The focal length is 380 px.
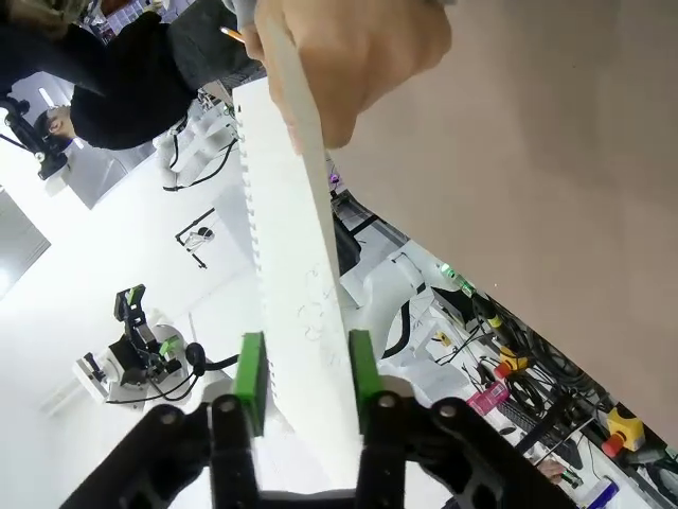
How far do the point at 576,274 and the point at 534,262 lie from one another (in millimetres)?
67

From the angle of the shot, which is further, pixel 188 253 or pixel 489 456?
pixel 188 253

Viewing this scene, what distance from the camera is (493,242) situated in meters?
0.45

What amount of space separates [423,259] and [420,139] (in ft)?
1.40

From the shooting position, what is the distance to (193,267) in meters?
2.80

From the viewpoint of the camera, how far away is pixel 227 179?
2.66 m

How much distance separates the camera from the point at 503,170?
339mm

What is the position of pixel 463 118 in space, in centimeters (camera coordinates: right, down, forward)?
(12.1, -14.0, 34.2)

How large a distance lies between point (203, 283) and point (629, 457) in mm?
2820

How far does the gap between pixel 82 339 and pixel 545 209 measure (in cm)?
358.5

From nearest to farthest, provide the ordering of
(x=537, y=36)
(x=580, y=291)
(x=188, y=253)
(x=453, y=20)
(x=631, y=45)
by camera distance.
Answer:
(x=631, y=45)
(x=537, y=36)
(x=453, y=20)
(x=580, y=291)
(x=188, y=253)

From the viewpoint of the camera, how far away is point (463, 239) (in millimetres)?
525

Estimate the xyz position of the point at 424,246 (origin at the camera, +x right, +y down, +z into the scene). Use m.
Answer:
(0.156, -0.031, 0.692)

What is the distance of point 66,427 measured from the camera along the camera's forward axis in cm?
279.4

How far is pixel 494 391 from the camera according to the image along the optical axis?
1058 millimetres

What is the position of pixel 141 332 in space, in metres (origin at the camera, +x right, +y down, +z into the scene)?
(-0.305, 0.107, 0.537)

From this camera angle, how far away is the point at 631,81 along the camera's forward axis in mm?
156

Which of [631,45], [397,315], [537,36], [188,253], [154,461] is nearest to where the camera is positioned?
[154,461]

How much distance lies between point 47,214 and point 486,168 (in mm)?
3519

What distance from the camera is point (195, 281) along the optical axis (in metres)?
2.83

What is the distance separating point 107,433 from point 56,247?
1652 mm

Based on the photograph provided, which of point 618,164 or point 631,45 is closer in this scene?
point 631,45

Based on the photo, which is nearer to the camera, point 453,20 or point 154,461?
point 154,461
